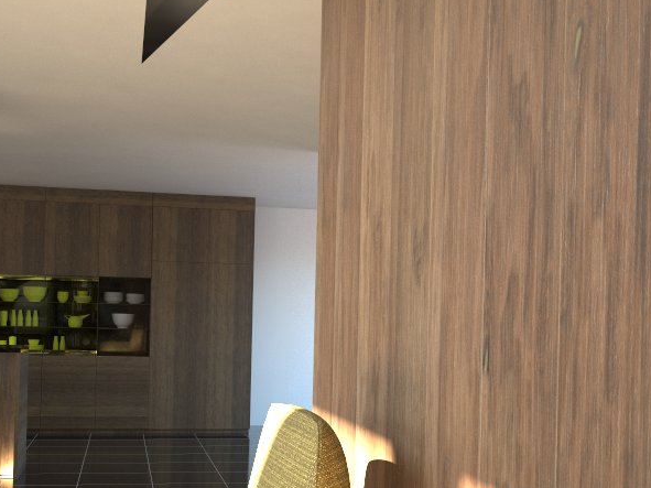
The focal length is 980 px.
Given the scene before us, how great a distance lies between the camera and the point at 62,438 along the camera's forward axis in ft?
33.4

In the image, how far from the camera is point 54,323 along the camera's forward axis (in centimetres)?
1106

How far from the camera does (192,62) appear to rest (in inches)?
214

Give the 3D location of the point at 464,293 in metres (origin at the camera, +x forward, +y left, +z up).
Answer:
(1.74, -0.25, -0.09)

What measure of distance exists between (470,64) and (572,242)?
55 cm

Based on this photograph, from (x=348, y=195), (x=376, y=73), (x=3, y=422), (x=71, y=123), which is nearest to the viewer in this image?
(x=376, y=73)

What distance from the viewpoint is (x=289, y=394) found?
12019 millimetres

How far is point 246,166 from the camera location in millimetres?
9014

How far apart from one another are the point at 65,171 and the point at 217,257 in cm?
216

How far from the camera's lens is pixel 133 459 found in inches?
345

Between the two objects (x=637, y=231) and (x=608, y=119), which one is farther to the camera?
(x=608, y=119)

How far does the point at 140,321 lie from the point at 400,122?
9.80 m

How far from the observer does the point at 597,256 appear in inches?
49.4

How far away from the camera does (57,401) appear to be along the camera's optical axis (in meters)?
10.6

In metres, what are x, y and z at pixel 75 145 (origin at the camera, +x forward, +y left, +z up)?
(8.15, 2.06, 0.80)

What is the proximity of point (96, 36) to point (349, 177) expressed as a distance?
2.76 m

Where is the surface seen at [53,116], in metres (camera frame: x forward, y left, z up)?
(6.98, 1.91, 0.89)

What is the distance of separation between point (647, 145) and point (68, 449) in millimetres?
8917

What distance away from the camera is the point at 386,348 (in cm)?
224

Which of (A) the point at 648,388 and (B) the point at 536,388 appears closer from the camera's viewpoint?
(A) the point at 648,388

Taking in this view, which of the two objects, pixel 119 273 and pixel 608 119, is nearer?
pixel 608 119

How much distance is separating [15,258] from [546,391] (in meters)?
9.96

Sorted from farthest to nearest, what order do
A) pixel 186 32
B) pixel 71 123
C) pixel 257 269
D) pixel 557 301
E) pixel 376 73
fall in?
pixel 257 269, pixel 71 123, pixel 186 32, pixel 376 73, pixel 557 301
